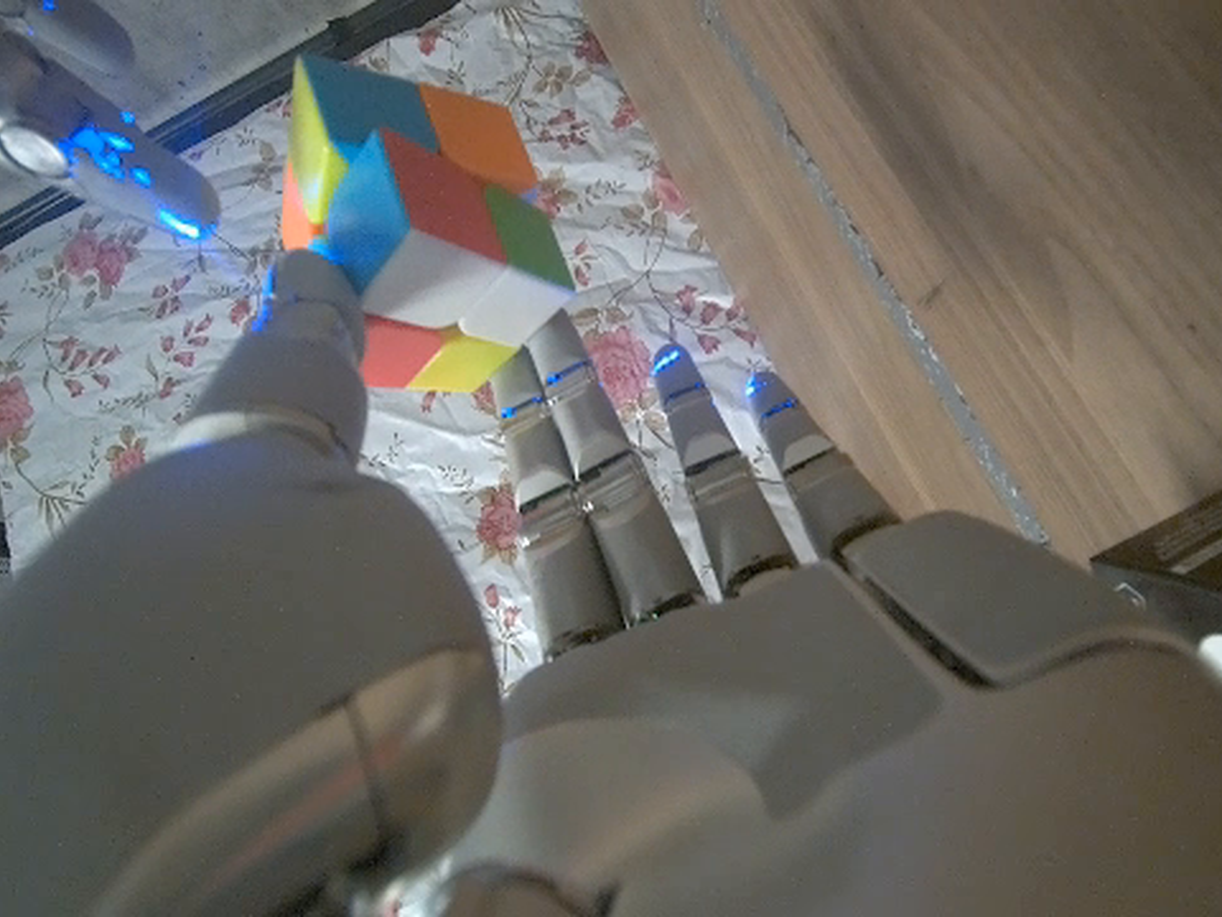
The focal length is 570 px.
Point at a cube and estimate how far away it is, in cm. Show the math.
Pixel: (350, 100)
Edge pixels: (289, 147), (421, 99)
Span in the image = sqrt((421 - 289)^2 + (147 - 99)^2) = 140 px
Real span ≈ 3.1 cm
Depth = focal length * real span / span in the image = 570 * 3.1 / 140 = 12.6 cm
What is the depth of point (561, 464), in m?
0.14
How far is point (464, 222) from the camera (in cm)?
12.5
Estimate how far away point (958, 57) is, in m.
0.17
